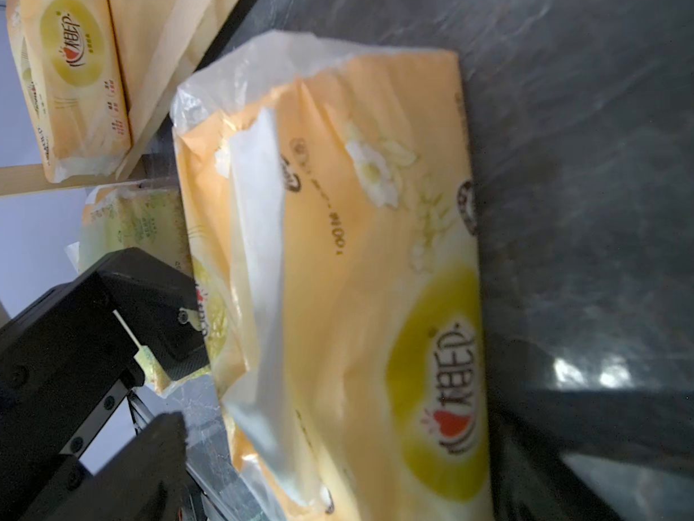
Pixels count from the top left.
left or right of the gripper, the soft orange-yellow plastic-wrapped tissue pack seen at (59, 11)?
Left for the soft orange-yellow plastic-wrapped tissue pack seen at (59, 11).
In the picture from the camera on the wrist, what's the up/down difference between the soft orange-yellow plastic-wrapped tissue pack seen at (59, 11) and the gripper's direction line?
Target offset 9.2cm up.
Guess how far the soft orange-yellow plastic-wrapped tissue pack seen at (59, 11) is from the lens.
The soft orange-yellow plastic-wrapped tissue pack seen at (59, 11) sits about 22.3cm away.
